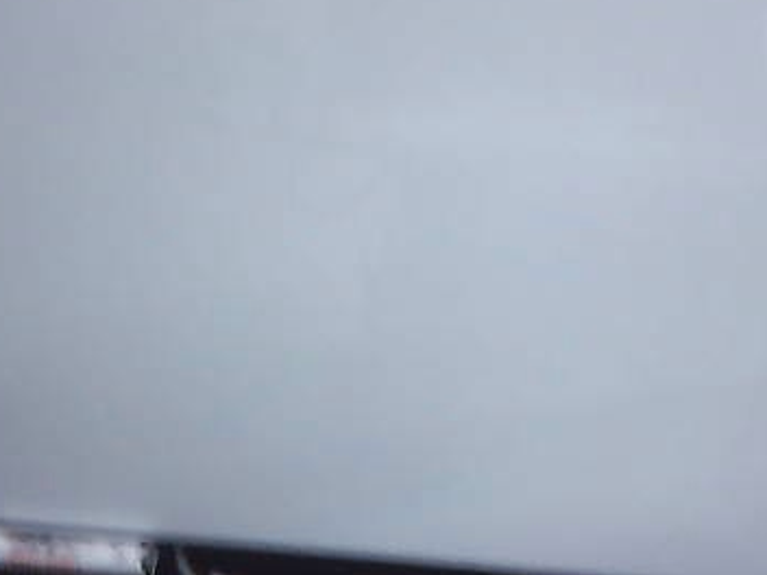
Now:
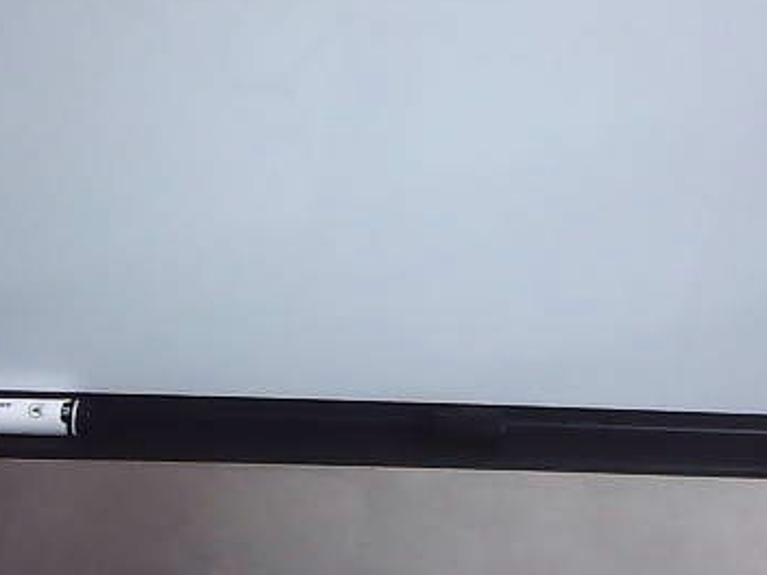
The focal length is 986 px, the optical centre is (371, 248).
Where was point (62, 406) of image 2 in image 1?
[143, 555]
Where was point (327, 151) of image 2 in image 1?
[402, 333]
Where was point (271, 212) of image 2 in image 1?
[347, 384]
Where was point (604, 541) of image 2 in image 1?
out of view
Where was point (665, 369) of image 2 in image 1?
[710, 545]
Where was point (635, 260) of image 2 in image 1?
[683, 443]
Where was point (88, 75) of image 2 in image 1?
[194, 260]
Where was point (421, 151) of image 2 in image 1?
[487, 337]
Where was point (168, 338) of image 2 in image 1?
[244, 492]
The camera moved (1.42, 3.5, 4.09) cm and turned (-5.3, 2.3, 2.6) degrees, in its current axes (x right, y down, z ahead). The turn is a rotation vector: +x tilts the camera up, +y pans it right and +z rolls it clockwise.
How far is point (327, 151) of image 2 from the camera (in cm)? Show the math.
In image 1: (402, 333)
Lens distortion: small
Without the rotation = (402, 333) rotated by (5.3, -2.3, -2.6) degrees = (364, 241)
Shift in y = 241 - 151 = 90 px
Pixels from centre = 241 - 248 = -7 px
Depth = (focal length * move down - pixels from centre * move ahead) / shift = (986 * 3.5 - (-7) * 4.09) / 90 = (3451 - (-28.63)) / 90 = 3479.63 / 90 = 38.7 cm
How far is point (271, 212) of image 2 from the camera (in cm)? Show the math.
In image 1: (347, 384)
Lens distortion: small
Without the rotation = (347, 384) rotated by (5.3, -2.3, -2.6) degrees = (312, 294)
Shift in y = 294 - 212 = 82 px
Pixels from centre = 294 - 248 = 46 px
Depth = (focal length * move down - pixels from centre * move ahead) / shift = (986 * 3.5 - 46 * 4.09) / 82 = (3451 - 188.14) / 82 = 3262.86 / 82 = 39.8 cm
